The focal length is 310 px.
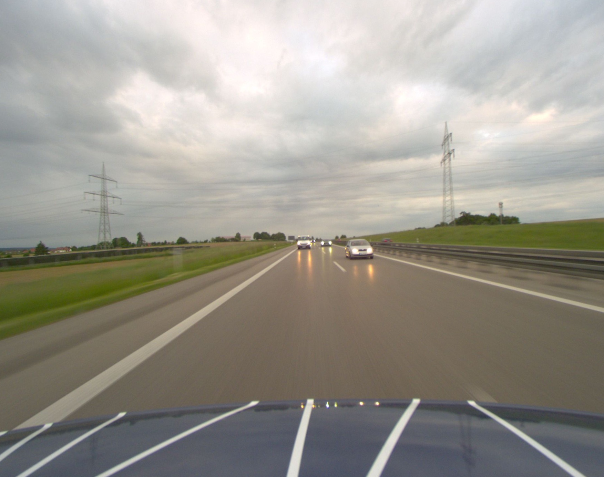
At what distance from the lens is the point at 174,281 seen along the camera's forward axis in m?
13.1

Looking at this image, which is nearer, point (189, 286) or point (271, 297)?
point (271, 297)

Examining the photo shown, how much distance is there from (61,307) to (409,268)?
44.8 feet

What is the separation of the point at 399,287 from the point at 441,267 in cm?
693

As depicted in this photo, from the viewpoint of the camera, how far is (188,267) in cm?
2055

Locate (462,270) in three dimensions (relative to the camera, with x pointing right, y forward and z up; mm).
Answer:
(7347, 14063, -1484)

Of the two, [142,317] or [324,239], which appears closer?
[142,317]

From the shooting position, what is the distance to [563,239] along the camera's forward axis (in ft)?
103

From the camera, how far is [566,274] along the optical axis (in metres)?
8.09

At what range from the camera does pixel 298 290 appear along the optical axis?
1006cm

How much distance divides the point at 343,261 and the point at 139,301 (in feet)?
46.7

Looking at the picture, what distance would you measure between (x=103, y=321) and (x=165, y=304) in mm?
1744

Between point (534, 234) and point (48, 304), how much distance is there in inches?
1958

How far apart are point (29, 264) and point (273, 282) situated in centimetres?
6932

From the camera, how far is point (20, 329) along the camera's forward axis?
6.45m

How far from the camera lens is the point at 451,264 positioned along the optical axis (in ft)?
57.9

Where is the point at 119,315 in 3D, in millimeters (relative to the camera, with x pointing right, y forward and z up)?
(-4402, 7683, -1854)

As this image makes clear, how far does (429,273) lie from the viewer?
513 inches

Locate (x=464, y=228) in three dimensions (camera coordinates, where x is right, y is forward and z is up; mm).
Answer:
(34649, 65410, 2037)

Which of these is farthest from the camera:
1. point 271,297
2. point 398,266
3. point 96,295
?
point 398,266

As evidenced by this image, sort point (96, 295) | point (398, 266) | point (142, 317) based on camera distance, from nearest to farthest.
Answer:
point (142, 317) → point (96, 295) → point (398, 266)

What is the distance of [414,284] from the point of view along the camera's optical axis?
410 inches
